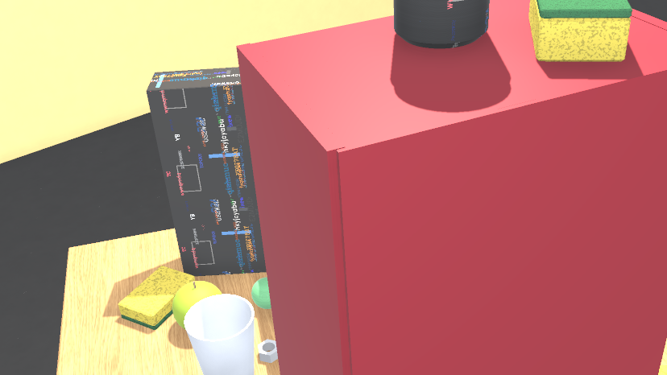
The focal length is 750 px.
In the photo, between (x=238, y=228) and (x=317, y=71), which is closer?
(x=317, y=71)

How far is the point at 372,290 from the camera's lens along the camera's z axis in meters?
0.483

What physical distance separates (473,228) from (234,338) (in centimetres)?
41.7

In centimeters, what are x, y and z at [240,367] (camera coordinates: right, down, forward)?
(-10.7, 20.7, 86.2)

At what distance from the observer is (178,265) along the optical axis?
3.654ft

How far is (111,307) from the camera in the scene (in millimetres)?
1041

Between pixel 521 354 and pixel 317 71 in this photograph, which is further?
pixel 521 354

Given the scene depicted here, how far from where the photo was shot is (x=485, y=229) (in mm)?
496

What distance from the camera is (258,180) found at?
0.621m

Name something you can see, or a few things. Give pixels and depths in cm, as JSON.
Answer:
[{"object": "nut", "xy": [266, 348], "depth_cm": 94.8}, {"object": "box", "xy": [208, 170], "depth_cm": 99.5}, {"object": "cup", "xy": [225, 352], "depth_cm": 83.6}, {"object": "sponge", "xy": [154, 298], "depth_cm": 101.2}]

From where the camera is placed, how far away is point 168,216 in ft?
8.474

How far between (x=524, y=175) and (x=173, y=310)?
23.89 inches

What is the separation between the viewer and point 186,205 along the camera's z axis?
1.024 m

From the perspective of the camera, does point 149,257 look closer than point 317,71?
No

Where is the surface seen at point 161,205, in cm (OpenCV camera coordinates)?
(-60.9, 6.4, 264.7)

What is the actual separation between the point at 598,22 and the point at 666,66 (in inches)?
2.14

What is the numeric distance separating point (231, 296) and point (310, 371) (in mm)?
292

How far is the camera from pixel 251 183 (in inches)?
39.68
